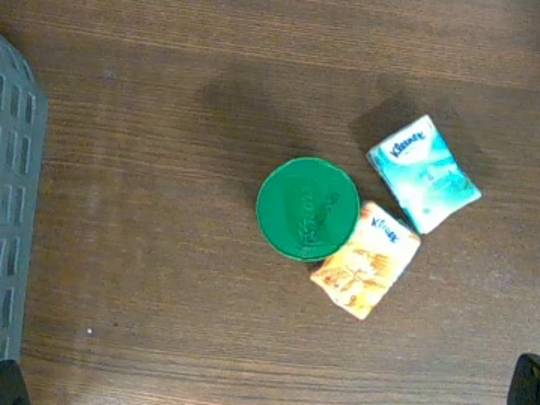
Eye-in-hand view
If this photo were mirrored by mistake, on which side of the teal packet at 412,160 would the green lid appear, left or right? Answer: right
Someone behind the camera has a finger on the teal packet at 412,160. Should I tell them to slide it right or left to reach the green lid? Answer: left
